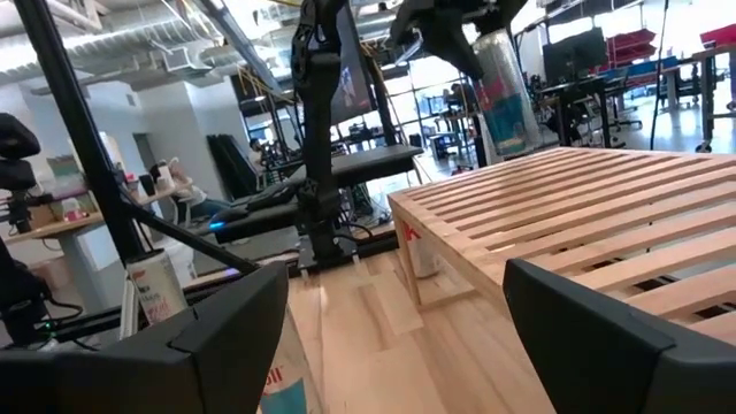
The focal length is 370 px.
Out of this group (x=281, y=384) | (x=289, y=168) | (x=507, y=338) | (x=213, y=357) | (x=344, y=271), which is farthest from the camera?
(x=289, y=168)

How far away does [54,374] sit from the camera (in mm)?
36

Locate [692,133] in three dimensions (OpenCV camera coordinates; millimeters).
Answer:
(3527, -815, 3963)

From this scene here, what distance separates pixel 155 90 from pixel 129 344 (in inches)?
232.45

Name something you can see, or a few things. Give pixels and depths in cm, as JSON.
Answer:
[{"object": "can", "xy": [496, 98], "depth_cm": 41.9}]

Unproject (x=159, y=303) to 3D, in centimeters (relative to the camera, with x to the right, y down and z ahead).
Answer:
(-30.2, 13.7, 54.4)

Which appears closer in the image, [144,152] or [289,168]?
[289,168]

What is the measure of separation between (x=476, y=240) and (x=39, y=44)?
2.548 feet

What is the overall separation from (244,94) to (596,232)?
17.897ft

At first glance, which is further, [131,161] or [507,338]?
[131,161]

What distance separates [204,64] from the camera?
16.136 feet

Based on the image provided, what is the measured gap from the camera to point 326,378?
42.0 cm

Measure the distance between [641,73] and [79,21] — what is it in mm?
6100

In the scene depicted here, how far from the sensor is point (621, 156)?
392mm

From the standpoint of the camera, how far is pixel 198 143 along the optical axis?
5.15 metres

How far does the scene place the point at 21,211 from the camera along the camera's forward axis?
2.05m

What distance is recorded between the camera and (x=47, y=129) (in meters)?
4.28

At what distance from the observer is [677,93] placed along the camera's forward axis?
4.57 meters
